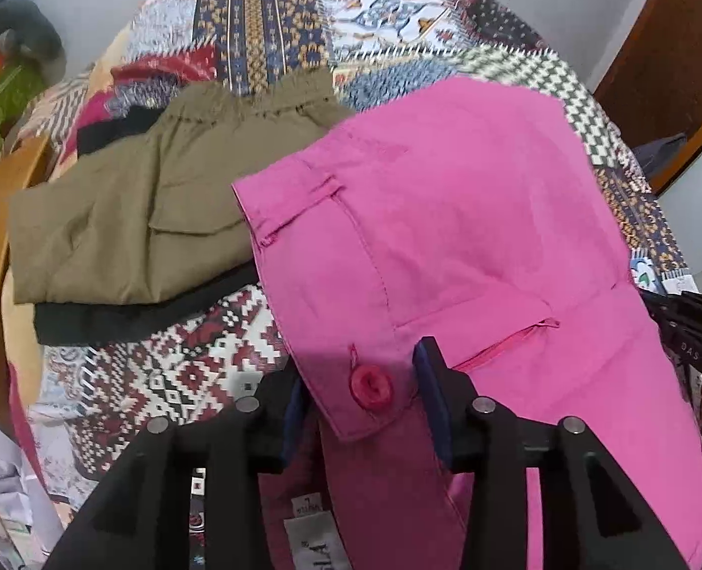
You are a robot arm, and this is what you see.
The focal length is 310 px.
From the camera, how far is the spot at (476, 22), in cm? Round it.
31 centimetres or so.
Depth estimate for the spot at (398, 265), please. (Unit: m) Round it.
Around 0.13 metres.
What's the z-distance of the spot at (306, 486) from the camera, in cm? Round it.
About 10 centimetres from the camera.
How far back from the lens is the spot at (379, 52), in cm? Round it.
Maybe 31 centimetres.
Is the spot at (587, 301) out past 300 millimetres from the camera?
no
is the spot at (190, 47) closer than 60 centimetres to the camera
yes
